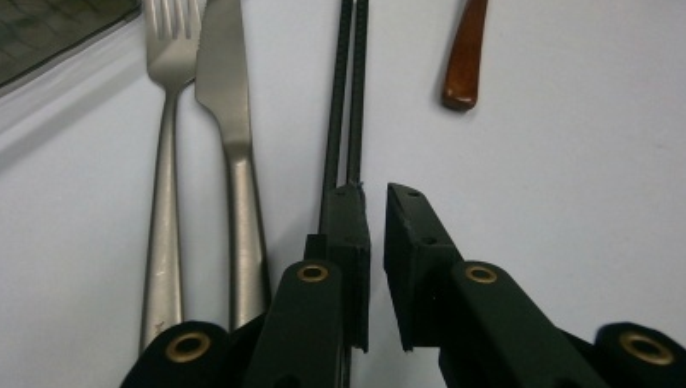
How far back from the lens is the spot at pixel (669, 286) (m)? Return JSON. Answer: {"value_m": 0.130}
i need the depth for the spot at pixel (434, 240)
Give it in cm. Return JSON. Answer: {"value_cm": 7.6}
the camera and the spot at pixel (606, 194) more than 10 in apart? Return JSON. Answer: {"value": false}
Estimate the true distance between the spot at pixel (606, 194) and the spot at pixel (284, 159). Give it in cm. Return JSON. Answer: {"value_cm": 12.9}
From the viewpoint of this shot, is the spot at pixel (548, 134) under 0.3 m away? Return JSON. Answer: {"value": true}
